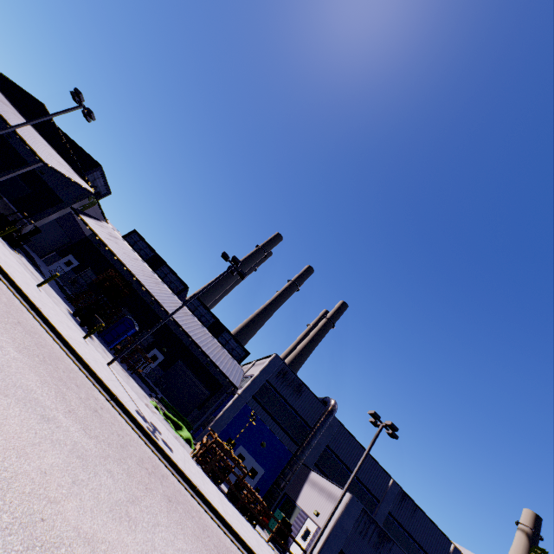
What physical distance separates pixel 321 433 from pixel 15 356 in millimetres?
23756

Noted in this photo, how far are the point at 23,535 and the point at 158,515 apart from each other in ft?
15.2

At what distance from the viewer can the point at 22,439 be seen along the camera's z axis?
4.62 m

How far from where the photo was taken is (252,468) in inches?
909

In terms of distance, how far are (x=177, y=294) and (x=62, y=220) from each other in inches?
567

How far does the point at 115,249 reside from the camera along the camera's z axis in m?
27.9

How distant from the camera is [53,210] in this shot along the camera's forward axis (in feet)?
86.2

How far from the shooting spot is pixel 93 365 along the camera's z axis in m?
12.4

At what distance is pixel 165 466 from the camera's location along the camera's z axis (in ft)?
35.6

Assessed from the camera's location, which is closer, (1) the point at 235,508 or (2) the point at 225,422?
(1) the point at 235,508

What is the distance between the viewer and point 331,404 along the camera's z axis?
25953 mm

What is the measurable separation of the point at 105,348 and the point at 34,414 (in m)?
19.0

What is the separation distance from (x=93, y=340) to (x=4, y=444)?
18393mm

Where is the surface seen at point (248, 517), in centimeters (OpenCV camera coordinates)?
(-165, 1368, 1577)

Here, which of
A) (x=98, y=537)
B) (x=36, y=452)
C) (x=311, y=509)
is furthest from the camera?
(x=311, y=509)

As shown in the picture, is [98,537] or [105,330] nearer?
[98,537]

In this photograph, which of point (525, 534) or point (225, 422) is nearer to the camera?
point (225, 422)

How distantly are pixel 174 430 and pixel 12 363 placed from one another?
15.7m

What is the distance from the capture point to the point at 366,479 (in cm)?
2550

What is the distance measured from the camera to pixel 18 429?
471 centimetres

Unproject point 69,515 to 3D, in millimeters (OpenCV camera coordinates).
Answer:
(-3119, 3588, 4168)

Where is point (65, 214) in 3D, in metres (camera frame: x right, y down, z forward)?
(-20.99, -6.22, 27.47)

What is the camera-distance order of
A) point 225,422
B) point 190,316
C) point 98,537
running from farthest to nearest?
point 190,316 > point 225,422 > point 98,537
